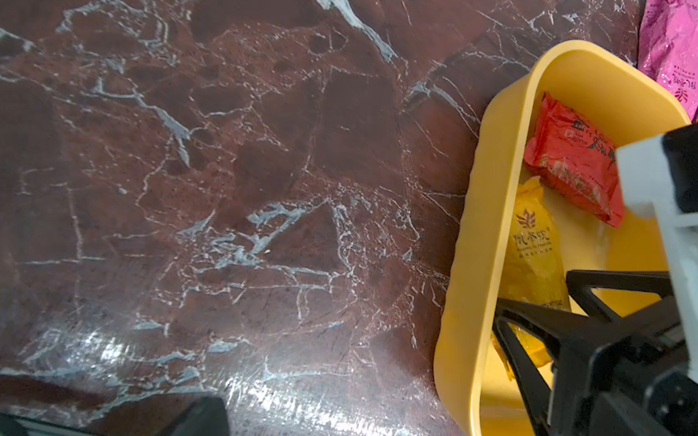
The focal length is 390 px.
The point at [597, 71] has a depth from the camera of 23.2 centimeters.
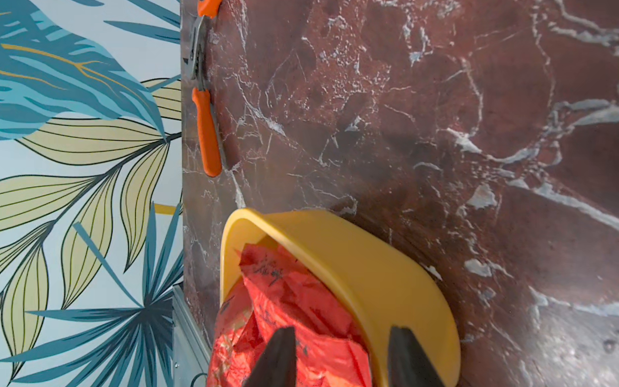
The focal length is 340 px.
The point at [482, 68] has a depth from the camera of 14.1 centimeters.
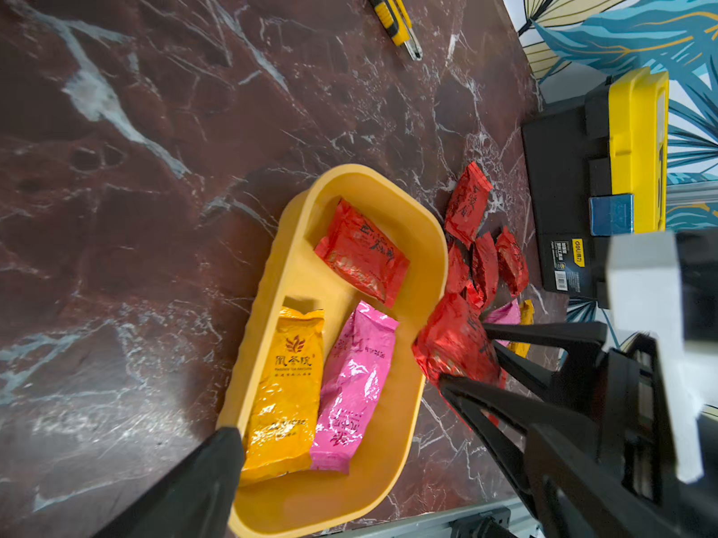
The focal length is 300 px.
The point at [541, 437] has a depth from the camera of 8.4 centimeters.
